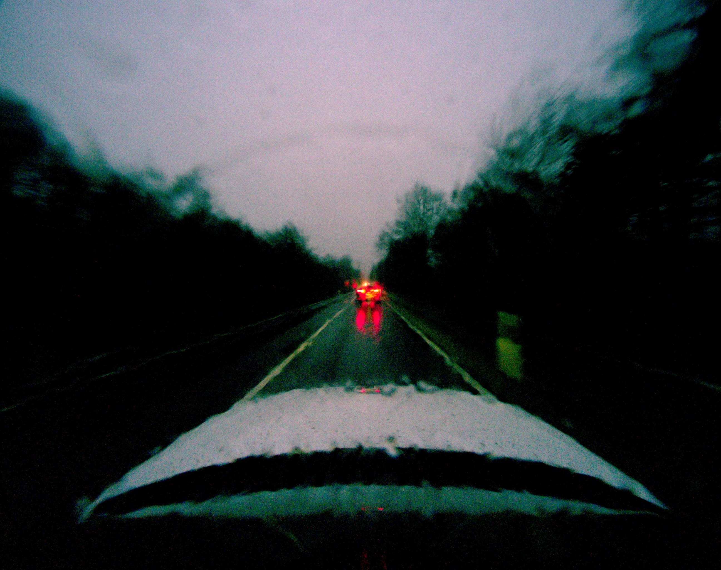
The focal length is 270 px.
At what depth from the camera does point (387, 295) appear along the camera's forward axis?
20.2m

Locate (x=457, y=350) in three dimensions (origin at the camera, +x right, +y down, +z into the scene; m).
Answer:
(2.16, 1.55, 6.32)

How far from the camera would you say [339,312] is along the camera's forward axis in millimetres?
15140

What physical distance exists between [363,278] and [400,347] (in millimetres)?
13804

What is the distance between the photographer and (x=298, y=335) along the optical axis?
856 centimetres

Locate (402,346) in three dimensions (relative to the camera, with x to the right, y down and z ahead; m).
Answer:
(0.90, 1.53, 6.62)

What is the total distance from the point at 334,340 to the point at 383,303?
42.0ft

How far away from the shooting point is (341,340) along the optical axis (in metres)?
7.62

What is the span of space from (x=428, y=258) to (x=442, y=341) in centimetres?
3694

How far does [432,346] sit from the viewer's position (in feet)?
22.1

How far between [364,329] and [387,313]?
2.09m

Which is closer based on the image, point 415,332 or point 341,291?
point 415,332

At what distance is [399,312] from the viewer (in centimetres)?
1464

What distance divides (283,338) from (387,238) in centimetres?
3509

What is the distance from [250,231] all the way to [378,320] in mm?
14877

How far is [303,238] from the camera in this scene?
42.7 meters

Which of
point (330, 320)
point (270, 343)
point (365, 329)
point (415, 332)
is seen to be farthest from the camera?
point (365, 329)

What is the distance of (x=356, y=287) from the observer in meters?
20.2

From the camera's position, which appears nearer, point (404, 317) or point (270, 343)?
point (270, 343)

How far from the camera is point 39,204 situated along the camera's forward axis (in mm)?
11368

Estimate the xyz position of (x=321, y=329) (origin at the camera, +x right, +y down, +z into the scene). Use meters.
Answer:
(-1.52, 1.56, 9.24)

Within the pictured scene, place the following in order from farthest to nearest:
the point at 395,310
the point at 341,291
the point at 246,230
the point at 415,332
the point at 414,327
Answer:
1. the point at 341,291
2. the point at 246,230
3. the point at 395,310
4. the point at 414,327
5. the point at 415,332
